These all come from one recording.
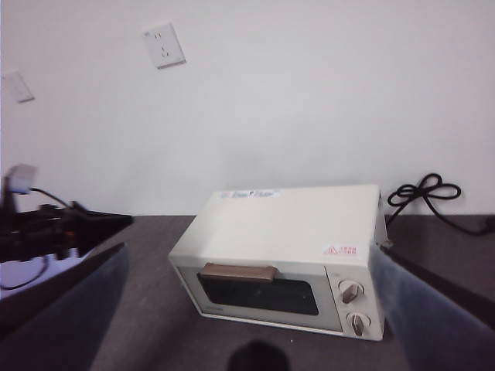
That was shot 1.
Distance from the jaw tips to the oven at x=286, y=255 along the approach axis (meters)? About 0.36 m
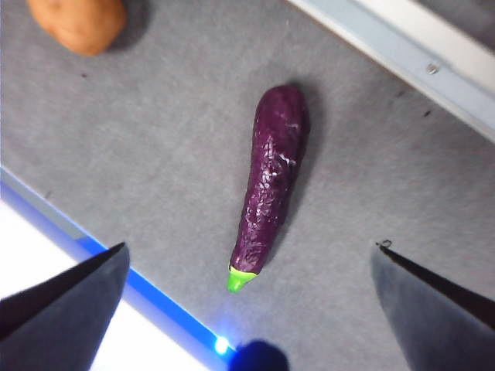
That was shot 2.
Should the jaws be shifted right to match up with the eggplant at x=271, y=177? Yes
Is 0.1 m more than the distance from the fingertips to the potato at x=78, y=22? No
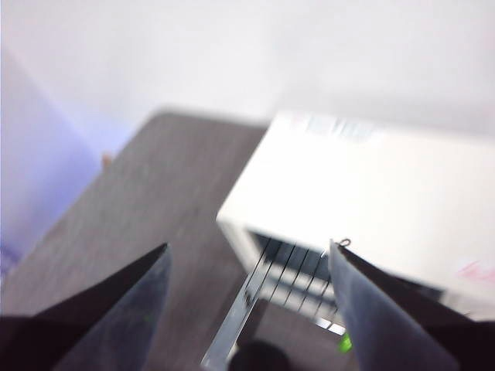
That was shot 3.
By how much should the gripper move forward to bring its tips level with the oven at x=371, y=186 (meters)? About 0.30 m
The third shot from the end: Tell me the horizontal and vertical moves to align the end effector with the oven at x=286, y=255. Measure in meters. 0.05 m to the right and 0.23 m down
